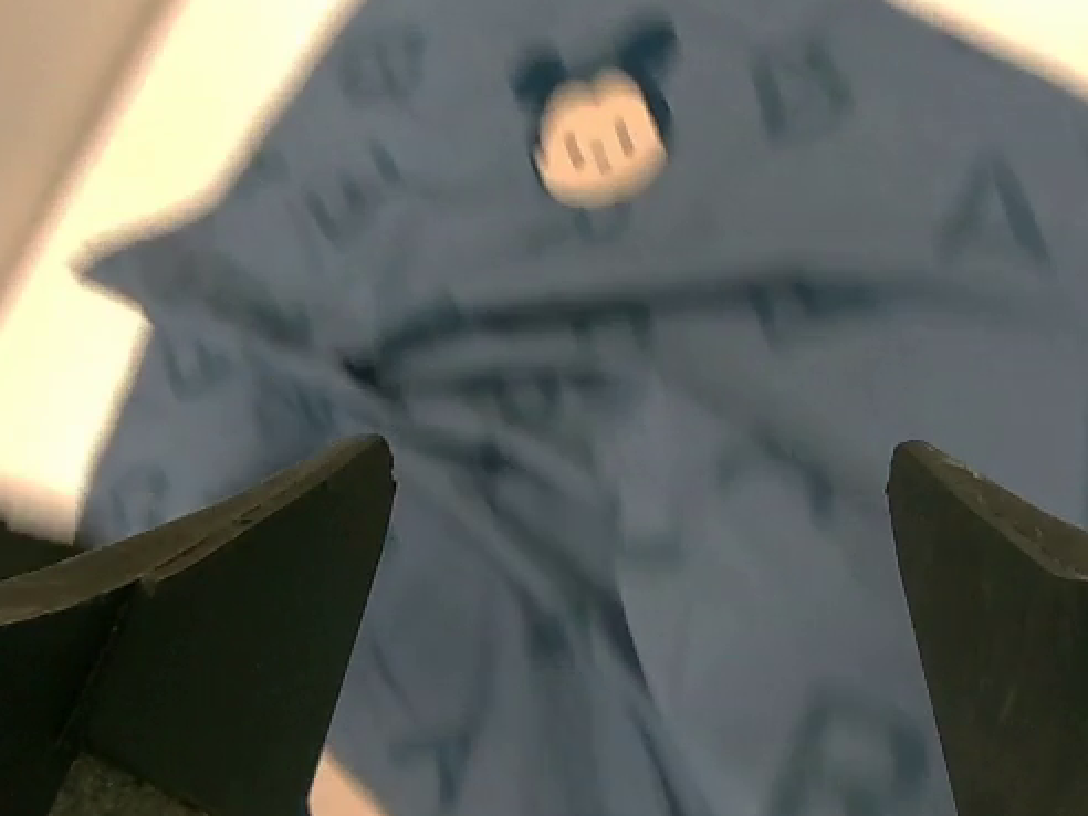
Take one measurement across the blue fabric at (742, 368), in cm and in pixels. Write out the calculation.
Actual size ~ 45.2 cm
Edges: (363, 780), (1017, 71)
Size in pixels = sqrt((1017 - 363)**2 + (780 - 71)**2) = 965 px
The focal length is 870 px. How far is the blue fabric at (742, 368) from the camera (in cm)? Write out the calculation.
Distance from the camera = focal length * actual size / size in pixels = 870 * 45.2 / 965 = 40.8 cm
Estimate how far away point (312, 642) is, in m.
0.118
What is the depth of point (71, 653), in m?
0.071
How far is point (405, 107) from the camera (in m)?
0.506
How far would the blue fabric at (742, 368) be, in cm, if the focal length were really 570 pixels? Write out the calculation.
Distance from the camera = focal length * actual size / size in pixels = 570 * 45.2 / 965 = 26.7 cm
